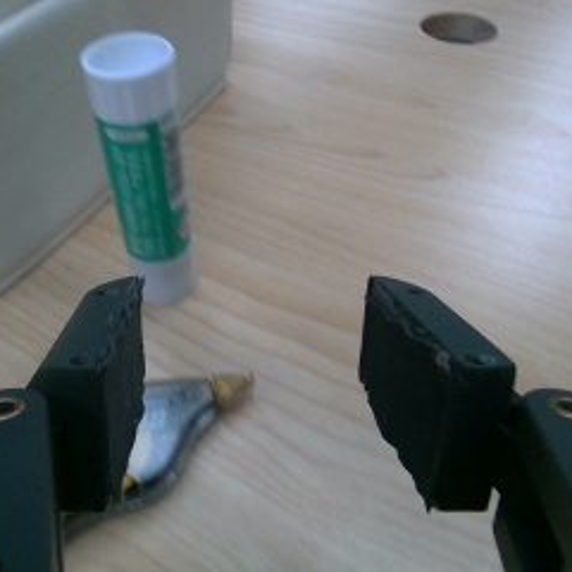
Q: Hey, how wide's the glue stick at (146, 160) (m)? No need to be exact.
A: Just about 0.02 meters.
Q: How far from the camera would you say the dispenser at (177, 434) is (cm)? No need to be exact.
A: Maybe 16 centimeters.
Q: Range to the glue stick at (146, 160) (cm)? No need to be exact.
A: Maybe 15 centimeters.
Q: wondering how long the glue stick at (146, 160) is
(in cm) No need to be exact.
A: I make the glue stick at (146, 160) about 10 centimeters.
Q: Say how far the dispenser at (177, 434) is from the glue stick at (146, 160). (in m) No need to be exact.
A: I get 0.08 meters.
